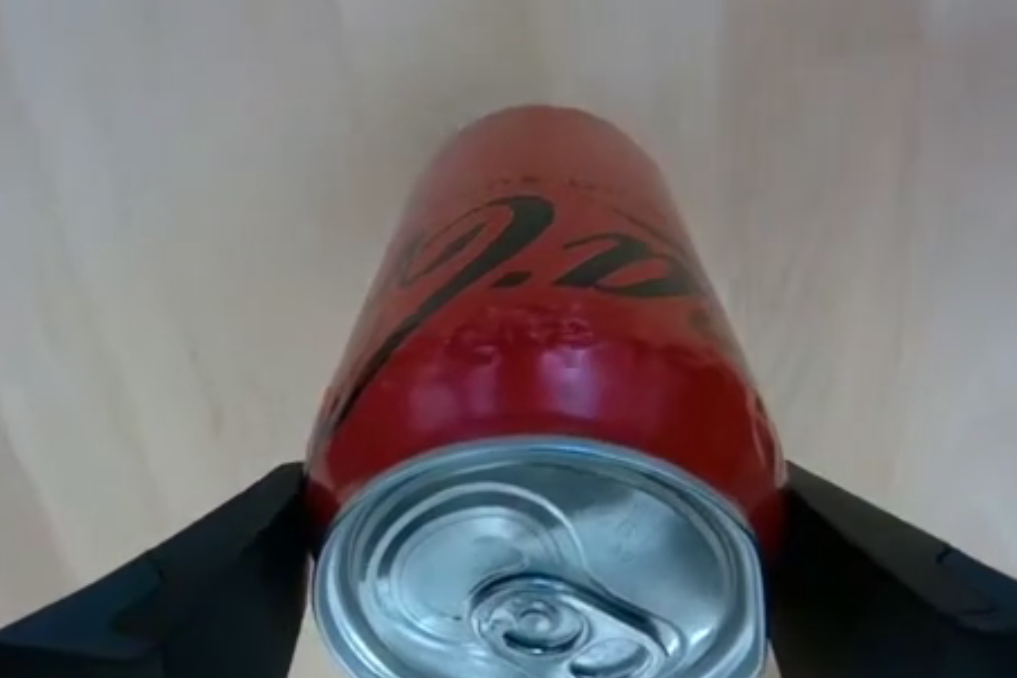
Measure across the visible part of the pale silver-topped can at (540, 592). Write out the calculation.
Actual span ≈ 5.1 cm
Opposite edges: (313, 592), (762, 592)
Span in pixels = 762 - 313 = 449 px
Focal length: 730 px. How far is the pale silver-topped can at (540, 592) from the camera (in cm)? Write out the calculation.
Depth = focal length × actual span / span in pixels = 730 × 5.1 / 449 = 8.3 cm
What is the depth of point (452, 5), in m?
0.179
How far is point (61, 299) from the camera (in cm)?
21.9
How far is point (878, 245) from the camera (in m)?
0.193
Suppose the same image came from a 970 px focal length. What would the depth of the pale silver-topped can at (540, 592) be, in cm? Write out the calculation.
Depth = focal length × actual span / span in pixels = 970 × 5.1 / 449 = 11.0 cm
